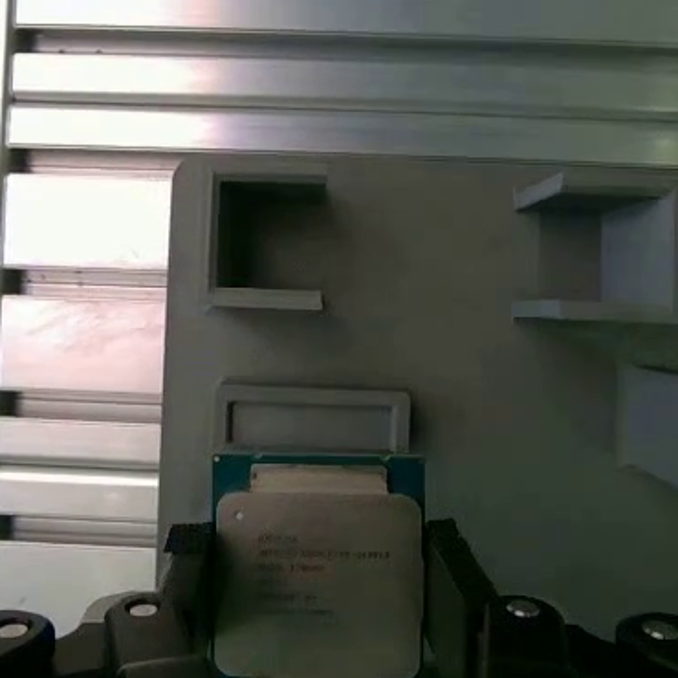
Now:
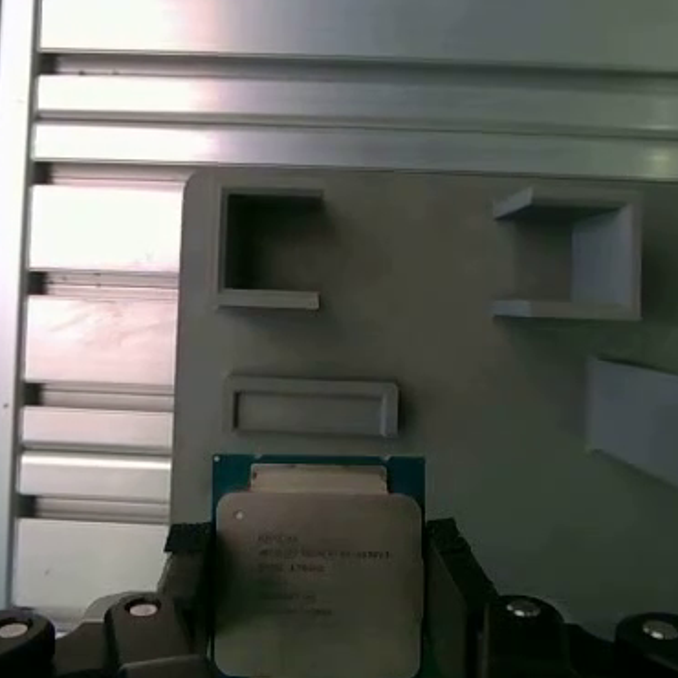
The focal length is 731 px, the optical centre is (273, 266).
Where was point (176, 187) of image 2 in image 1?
[164, 176]
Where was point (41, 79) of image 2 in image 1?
[17, 58]
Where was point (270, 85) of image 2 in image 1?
[267, 64]
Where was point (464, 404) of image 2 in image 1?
[482, 414]
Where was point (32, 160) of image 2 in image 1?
[6, 146]
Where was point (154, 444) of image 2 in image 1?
[140, 458]
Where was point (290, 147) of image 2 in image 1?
[290, 132]
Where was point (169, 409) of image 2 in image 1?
[156, 420]
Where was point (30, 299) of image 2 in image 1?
[4, 299]
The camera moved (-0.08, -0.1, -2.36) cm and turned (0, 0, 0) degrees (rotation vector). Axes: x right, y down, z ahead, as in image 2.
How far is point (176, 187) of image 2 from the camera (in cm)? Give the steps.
Match in image 1: (164, 176)
Lens distortion: small
With the camera's turn undone = (164, 176) rotated by (0, 0, 0) degrees = (164, 176)
Disparity in x = 164 - 176 = -12 px
Pixels from centre = 164 - 273 = -109 px
Depth = (focal length · move right - pixels from centre · move ahead) / disparity = (731 · (-0.08) - (-109) · (-2.36)) / (-12) = (-58.48 - 257.24) / (-12) = -315.72 / (-12) = 26.3 cm
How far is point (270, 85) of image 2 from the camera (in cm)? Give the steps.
Match in image 1: (267, 64)
Lens distortion: small
With the camera's turn undone = (267, 64) rotated by (0, 0, 0) degrees = (267, 64)
Disparity in y = 64 - 85 = -21 px
Pixels from centre = 64 - 266 = -202 px
Depth = (focal length · move down - pixels from centre · move ahead) / disparity = (731 · (-0.1) - (-202) · (-2.36)) / (-21) = (-73.1 - 476.72) / (-21) = -549.82 / (-21) = 26.2 cm
